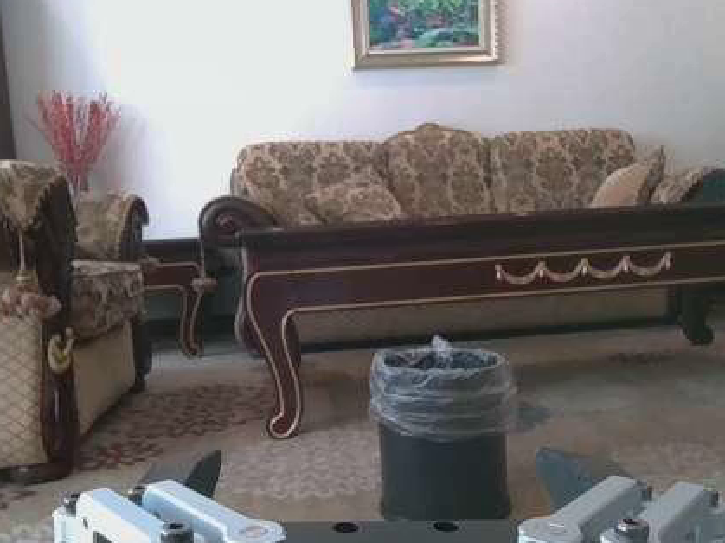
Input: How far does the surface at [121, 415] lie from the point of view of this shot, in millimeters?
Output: It's about 1918 millimeters away.
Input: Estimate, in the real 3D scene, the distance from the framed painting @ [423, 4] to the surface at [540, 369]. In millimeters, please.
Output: Roughly 2279 millimeters in a straight line.
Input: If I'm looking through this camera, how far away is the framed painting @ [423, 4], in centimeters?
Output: Depth: 367.4 centimeters.
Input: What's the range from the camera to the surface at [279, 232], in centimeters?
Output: Somewhere near 153.0 centimeters.
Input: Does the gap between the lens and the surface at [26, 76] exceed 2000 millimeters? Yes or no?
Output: yes
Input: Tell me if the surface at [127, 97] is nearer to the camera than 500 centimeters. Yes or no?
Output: yes
